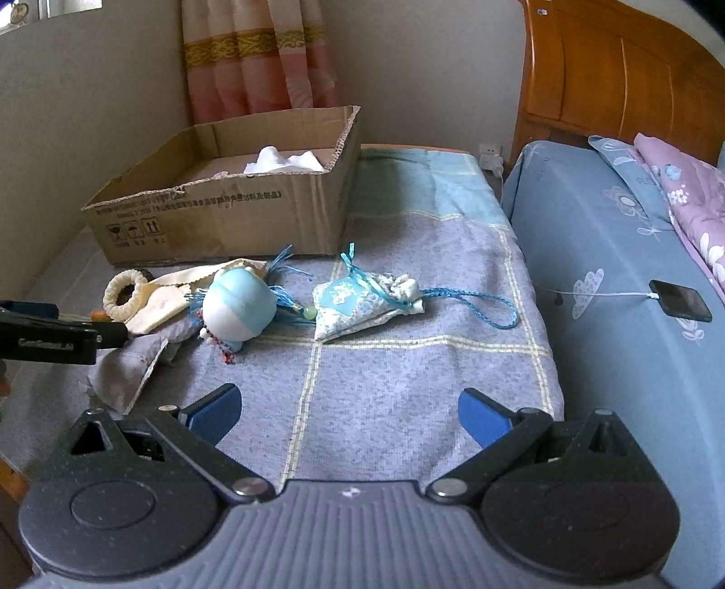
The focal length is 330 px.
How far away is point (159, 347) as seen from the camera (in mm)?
198

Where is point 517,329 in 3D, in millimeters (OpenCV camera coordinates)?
(119, 13, 221)

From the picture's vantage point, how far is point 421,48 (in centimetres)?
83.2

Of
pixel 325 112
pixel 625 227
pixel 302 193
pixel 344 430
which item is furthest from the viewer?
pixel 625 227

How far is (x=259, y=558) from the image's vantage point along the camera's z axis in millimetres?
38

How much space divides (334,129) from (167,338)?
0.353 metres

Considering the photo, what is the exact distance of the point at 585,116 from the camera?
73.4 centimetres

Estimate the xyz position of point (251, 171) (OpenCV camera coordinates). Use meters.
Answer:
(-0.120, -0.169, 0.372)

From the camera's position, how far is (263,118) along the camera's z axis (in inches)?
16.00

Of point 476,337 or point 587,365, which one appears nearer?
point 476,337

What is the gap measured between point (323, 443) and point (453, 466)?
0.071 m

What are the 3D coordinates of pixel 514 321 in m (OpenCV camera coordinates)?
(0.118, 0.008, 0.223)

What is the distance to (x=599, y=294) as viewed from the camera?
0.520 meters

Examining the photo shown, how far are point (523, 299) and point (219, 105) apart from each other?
770 mm

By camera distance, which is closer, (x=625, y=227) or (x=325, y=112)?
(x=325, y=112)

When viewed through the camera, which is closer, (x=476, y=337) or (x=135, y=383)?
(x=135, y=383)

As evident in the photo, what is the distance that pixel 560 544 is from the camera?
1.39 inches

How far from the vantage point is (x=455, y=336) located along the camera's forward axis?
21.3 centimetres

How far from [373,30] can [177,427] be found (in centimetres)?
118.0

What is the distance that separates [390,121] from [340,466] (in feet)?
3.764

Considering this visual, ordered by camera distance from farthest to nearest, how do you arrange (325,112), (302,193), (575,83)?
(575,83) > (325,112) > (302,193)

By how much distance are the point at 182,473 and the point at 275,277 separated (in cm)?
22.4

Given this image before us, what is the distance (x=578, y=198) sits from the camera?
1.961 ft
